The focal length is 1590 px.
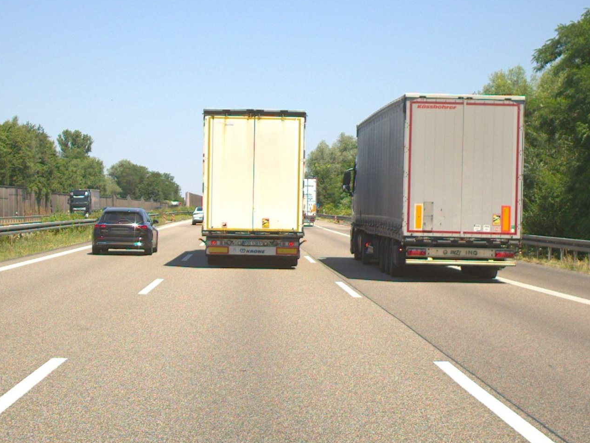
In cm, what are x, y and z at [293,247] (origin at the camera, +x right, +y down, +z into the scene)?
(-4, 64, 3909)

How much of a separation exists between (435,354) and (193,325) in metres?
4.38

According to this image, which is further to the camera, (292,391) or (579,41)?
(579,41)

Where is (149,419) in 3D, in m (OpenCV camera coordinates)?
(-1.04, 1.41, 11.34)

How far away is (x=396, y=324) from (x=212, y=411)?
9121 mm

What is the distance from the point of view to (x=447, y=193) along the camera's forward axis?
32.7m

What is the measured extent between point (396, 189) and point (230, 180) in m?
4.05

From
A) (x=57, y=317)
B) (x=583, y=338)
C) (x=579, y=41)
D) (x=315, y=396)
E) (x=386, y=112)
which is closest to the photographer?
(x=315, y=396)

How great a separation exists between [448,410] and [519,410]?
1.78ft

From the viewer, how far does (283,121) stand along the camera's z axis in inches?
1528

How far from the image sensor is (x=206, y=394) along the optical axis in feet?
42.7

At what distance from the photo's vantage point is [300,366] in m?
15.2

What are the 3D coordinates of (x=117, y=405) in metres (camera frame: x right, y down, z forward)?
(-1.36, 1.40, 12.16)

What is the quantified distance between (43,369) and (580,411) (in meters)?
5.25

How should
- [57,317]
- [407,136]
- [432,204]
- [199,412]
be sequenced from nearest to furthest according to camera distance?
[199,412] < [57,317] < [432,204] < [407,136]

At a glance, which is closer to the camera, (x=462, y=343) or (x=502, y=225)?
(x=462, y=343)

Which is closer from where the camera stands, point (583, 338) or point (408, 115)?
point (583, 338)

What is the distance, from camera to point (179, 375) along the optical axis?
14.3 metres

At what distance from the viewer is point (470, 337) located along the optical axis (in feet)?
62.7

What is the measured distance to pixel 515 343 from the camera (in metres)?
18.2

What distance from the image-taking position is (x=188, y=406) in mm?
12109

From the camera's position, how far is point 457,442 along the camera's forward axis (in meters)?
10.5

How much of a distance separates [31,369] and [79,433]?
4267mm
